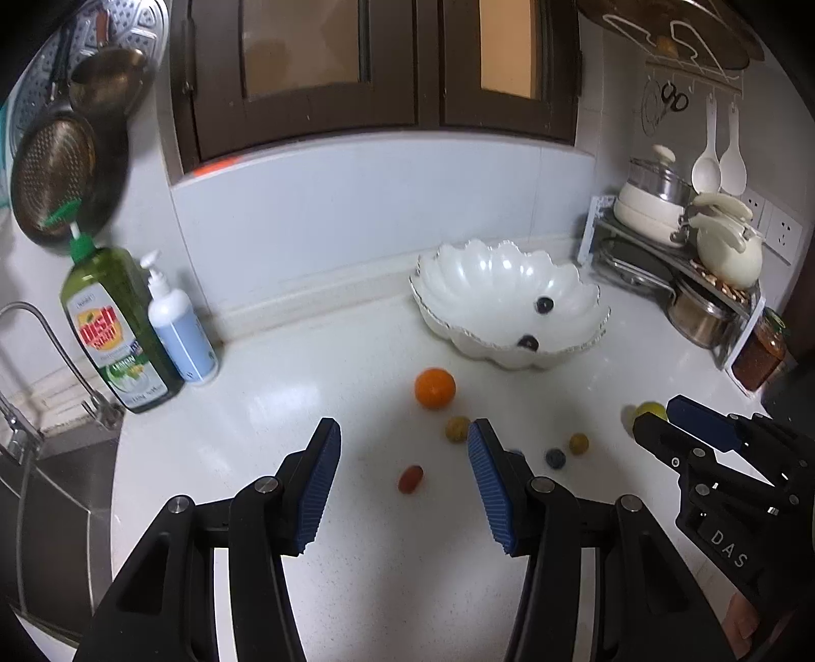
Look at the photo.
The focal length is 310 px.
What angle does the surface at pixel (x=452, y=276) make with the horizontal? 50 deg
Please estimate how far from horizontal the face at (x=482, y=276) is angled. 45 deg
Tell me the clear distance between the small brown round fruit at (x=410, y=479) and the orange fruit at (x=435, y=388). 7.1 cm
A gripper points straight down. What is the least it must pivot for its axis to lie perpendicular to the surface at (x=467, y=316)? 5 deg
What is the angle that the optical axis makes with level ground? 39 deg
